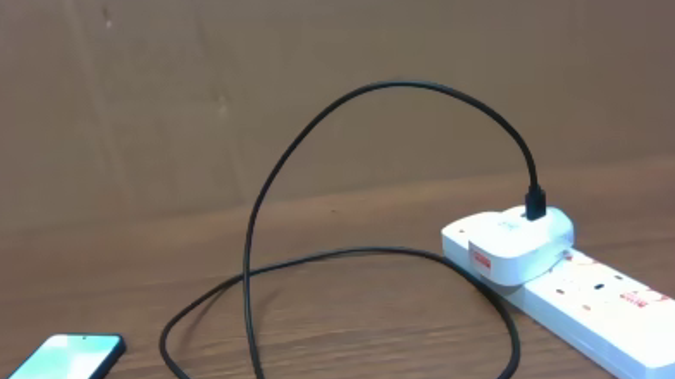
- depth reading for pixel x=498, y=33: 563 millimeters
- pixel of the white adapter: x=507, y=242
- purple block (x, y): Not in frame
